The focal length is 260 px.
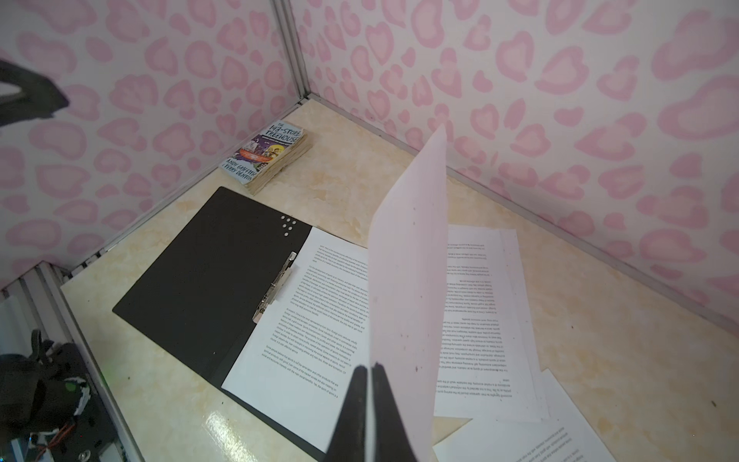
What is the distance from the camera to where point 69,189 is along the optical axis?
523 millimetres

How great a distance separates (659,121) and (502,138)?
0.20m

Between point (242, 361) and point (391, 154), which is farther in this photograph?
point (391, 154)

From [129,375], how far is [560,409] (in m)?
0.68

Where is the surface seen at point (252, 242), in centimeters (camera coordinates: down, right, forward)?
(2.0, -23.9, 53.8)

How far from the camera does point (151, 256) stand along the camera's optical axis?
53.8cm

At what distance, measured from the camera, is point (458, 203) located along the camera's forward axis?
55.6 cm

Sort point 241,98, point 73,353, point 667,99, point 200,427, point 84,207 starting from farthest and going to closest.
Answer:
point 241,98 → point 84,207 → point 73,353 → point 200,427 → point 667,99

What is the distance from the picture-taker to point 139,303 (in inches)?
19.20

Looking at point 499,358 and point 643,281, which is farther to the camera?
point 643,281

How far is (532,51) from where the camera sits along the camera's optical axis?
1.252 feet

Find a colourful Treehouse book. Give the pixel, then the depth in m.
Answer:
[268,156], 0.618 m

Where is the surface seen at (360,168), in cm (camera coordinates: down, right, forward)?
(-14.2, -1.6, 62.0)

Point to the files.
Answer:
(408, 280)

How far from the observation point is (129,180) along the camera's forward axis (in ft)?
1.95

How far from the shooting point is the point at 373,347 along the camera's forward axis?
0.304ft

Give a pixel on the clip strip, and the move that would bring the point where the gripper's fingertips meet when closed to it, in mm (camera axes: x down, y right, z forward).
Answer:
[275, 286], offset (43, -168, 384)

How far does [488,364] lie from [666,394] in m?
0.25

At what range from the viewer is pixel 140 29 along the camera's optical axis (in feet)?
1.60

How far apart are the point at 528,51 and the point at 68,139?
0.82 m
